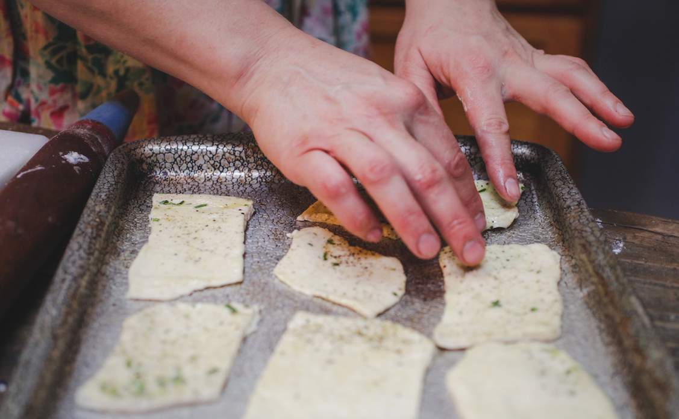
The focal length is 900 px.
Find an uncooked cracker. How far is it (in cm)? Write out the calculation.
Pixel: (169, 357)
Edges: (76, 403), (256, 315)
Size in the image = √((256 - 76)² + (403 - 315)²) = 200 px
True size ≈ 9.5 cm
Distance = focal length · true size / size in the image = 900 · 9.5 / 200 = 42.8 cm
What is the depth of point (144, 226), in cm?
51.7
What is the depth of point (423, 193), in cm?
45.9
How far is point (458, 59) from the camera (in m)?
0.558
